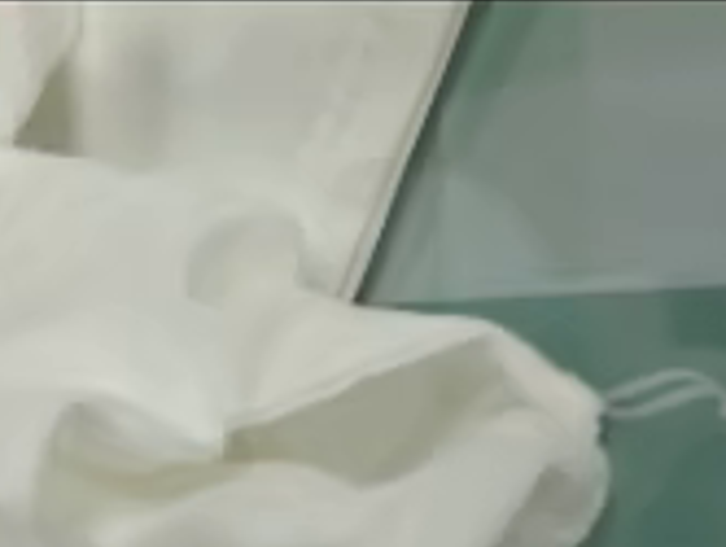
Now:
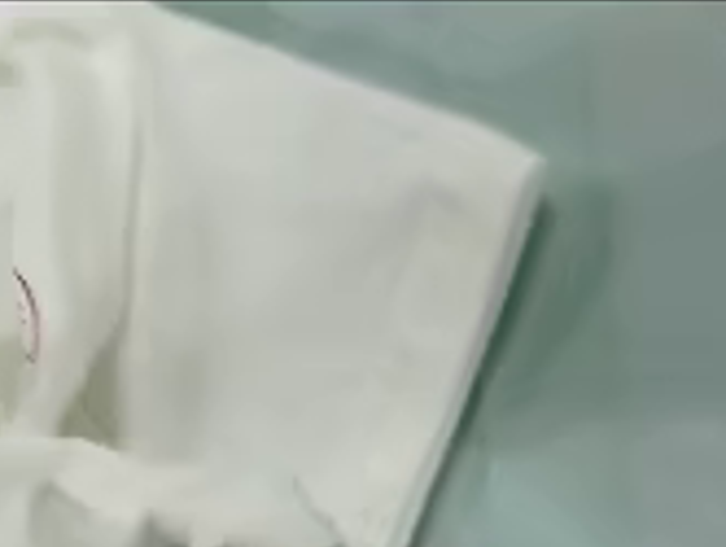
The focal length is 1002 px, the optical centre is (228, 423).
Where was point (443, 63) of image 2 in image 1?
out of view
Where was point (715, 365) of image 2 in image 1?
[657, 38]
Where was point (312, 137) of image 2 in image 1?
out of view
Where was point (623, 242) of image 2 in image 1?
out of view
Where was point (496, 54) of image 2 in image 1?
out of view
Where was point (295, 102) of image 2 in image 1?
out of view
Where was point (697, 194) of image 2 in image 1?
out of view
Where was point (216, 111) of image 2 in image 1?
out of view
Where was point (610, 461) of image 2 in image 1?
[550, 153]
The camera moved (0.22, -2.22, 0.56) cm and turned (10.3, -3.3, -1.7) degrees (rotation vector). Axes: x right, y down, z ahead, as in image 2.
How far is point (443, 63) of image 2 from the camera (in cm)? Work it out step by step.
Match in image 1: out of view, so can't triangulate
Estimated depth ≈ 20.0 cm
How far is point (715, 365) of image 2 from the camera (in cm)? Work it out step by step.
Match in image 1: (657, 38)
Lens distortion: small
With the camera's turn undone = (657, 38) rotated by (-10.3, 3.3, 1.7) degrees = (712, 239)
Disparity in y = 239 − 365 = -126 px
Pixels from centre = 239 − 423 = -184 px
Depth = (focal length × move down − pixels from centre × move ahead) / disparity = (1002 × (-2.22) − (-184) × 0.56) / (-126) = (-2224.44 − (-103.04)) / (-126) = -2121.4 / (-126) = 16.8 cm
